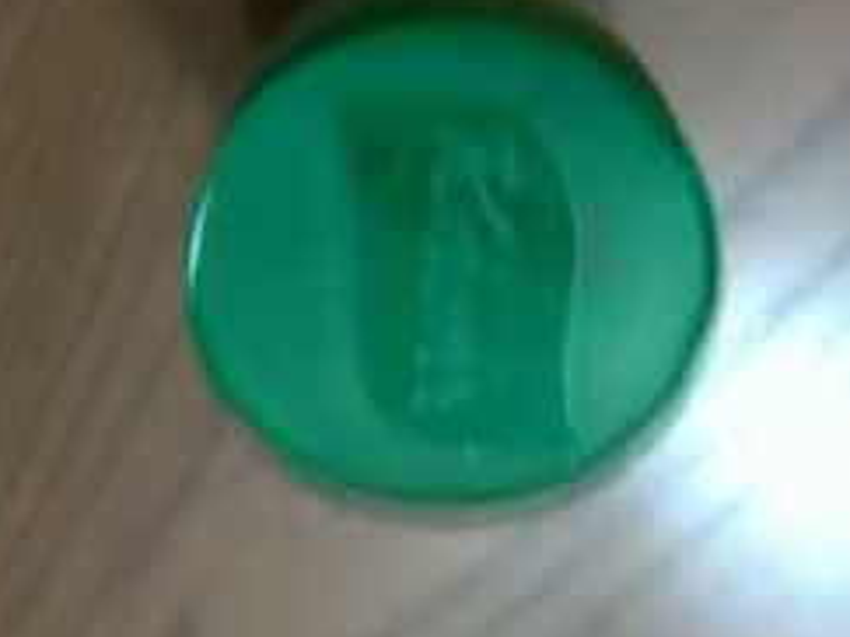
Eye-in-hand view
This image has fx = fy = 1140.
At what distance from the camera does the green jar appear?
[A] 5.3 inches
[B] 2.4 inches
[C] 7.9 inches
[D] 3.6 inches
[A]
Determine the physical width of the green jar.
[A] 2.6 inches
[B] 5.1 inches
[A]
